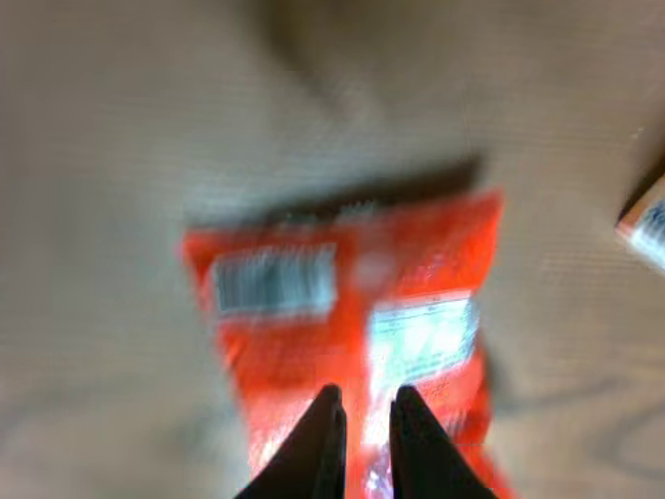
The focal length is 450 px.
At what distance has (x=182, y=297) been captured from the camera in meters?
0.176

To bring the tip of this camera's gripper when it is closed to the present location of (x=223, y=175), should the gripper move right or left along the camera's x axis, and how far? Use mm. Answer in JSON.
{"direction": "left", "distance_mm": 43}

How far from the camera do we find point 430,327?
167 millimetres

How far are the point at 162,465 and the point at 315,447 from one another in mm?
174

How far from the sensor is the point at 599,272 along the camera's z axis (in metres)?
0.177

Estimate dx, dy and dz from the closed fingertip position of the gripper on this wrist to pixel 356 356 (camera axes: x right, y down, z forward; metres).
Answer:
(0.003, 0.006, 0.070)

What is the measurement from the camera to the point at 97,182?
157 millimetres

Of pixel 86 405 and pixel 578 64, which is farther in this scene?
pixel 86 405

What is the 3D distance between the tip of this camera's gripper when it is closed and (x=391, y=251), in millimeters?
74

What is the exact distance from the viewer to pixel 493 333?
7.39 inches

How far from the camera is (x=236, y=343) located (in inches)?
6.82

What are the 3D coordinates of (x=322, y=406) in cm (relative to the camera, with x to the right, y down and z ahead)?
(-0.2, 3.0, 8.7)

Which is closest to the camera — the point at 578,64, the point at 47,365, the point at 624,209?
the point at 578,64

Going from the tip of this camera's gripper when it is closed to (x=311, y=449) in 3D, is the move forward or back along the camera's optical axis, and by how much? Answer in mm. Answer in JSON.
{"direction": "back", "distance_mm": 24}

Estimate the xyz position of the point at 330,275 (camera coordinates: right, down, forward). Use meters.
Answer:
(0.000, 0.009, 0.161)

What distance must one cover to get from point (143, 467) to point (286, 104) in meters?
0.178

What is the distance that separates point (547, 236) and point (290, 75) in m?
0.112

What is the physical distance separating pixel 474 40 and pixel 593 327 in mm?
131

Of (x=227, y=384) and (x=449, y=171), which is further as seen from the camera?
(x=227, y=384)

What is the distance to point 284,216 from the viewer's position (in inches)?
6.43

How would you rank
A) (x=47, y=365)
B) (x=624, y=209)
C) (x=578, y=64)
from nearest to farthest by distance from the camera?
(x=578, y=64) → (x=624, y=209) → (x=47, y=365)

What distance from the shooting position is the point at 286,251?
16.2 centimetres

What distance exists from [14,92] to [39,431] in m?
0.143

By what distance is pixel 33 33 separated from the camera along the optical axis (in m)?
0.138

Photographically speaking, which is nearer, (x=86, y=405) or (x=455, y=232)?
(x=455, y=232)

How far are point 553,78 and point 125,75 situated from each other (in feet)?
0.451

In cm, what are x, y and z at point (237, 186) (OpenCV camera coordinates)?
(-3.2, -2.2, 15.8)
